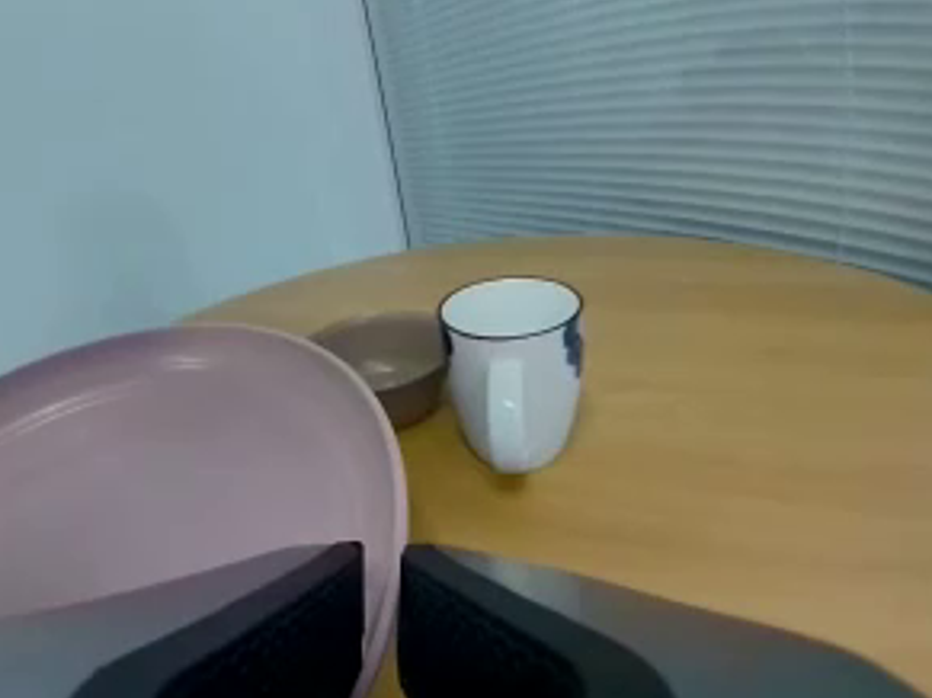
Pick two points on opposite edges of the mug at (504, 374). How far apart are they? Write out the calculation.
Real span ≈ 6.4 cm
Endpoints: (449, 374), (581, 374)
Span in the image = 581 - 449 = 132 px
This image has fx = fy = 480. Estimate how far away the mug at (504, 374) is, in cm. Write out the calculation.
Depth = focal length × real span / span in the image = 480 × 6.4 / 132 = 23.3 cm
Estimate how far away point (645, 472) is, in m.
0.225
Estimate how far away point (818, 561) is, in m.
0.150
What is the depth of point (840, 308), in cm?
31.0
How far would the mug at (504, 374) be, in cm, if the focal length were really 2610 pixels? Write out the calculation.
Depth = focal length × real span / span in the image = 2610 × 6.4 / 132 = 126.5 cm
